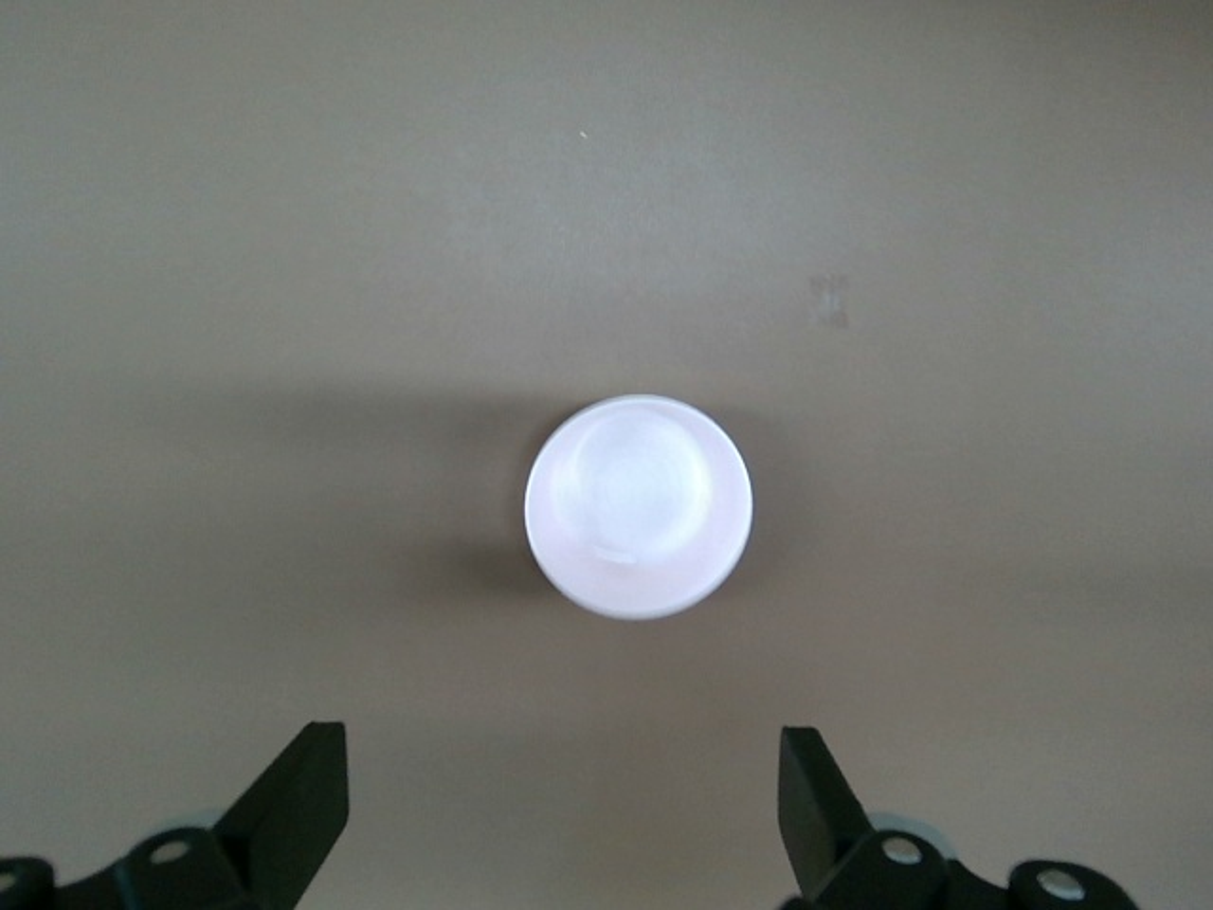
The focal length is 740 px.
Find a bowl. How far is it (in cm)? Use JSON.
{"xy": [639, 505], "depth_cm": 42.7}
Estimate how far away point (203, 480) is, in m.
0.408
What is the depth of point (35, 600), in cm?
41.7
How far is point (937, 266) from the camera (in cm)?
41.1
